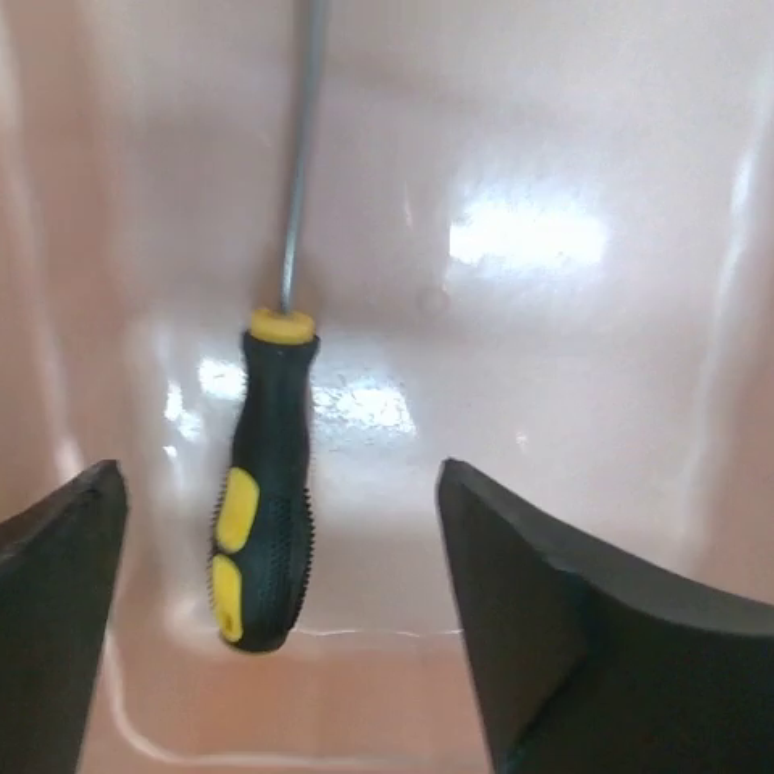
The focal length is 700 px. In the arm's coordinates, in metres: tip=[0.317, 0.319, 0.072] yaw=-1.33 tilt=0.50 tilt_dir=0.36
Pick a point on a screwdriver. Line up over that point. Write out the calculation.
Screwdriver: pixel (265, 500)
Going straight down, the gripper lands at: (295, 407)
Error right in the picture ≈ -0.008 m
Error up in the picture ≈ -0.025 m
Picture right, in the arm's axes = (cos(yaw), sin(yaw)) = (cos(-1.33), sin(-1.33)) = (0.238, -0.971)
Picture up, in the arm's axes = (-sin(yaw), cos(yaw)) = (0.971, 0.238)
Move = error right * picture right + error up * picture up = -0.008 * (0.238, -0.971) + (-0.025) * (0.971, 0.238) = (-0.026, 0.002) m
Target = tip + move = (0.317, 0.319) + (-0.026, 0.002) = (0.291, 0.321) m
Distance to move = sqrt((-0.026)^2 + 0.002^2) = 0.026 m
Lined up already (within 0.02 m)? 0.026 >= 0.02, so no
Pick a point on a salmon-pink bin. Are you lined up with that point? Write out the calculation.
Salmon-pink bin: pixel (639, 323)
Going straight down, the gripper lands at: (295, 407)
Error right in the picture ≈ 0.089 m
Error up in the picture ≈ 0.021 m
Picture right, in the arm's axes = (cos(yaw), sin(yaw)) = (cos(-1.33), sin(-1.33)) = (0.238, -0.971)
Picture up, in the arm's axes = (-sin(yaw), cos(yaw)) = (0.971, 0.238)
Move = error right * picture right + error up * picture up = 0.089 * (0.238, -0.971) + 0.021 * (0.971, 0.238) = (0.042, -0.081) m
Target = tip + move = (0.317, 0.319) + (0.042, -0.081) = (0.359, 0.238) m
Distance to move = sqrt(0.042^2 + (-0.081)^2) = 0.091 m
Lined up (within 0.02 m)? 0.091 >= 0.02, so no
